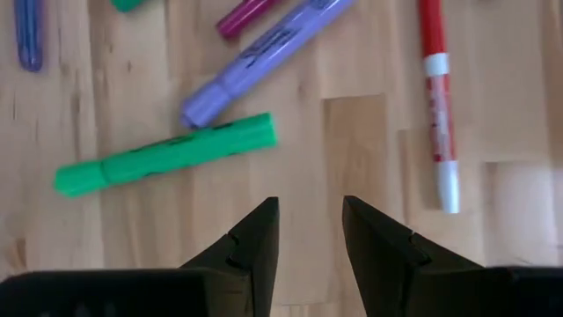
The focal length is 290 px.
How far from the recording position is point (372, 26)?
168mm

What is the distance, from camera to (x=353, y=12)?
0.17 m

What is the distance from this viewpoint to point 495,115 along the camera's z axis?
169 millimetres

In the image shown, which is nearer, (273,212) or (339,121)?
(273,212)

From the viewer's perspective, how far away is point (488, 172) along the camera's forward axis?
6.64 inches

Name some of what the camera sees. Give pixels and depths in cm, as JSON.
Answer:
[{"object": "green marker", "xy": [167, 158], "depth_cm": 15.0}]

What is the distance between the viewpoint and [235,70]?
15.0 cm

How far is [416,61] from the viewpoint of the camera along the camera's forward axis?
169 millimetres

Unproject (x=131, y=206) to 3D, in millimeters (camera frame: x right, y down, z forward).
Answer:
(-90, 28, 164)

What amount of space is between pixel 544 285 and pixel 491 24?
188 mm

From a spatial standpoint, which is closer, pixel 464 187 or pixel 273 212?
pixel 273 212

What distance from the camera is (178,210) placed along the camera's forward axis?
0.17 meters

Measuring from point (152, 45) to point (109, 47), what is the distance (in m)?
0.03

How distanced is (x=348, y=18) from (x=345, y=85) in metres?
0.04

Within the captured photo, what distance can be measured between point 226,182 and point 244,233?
0.308 feet

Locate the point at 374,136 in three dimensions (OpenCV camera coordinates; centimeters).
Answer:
(5.1, -1.3, 16.7)

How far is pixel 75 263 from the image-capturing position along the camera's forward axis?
16.3cm
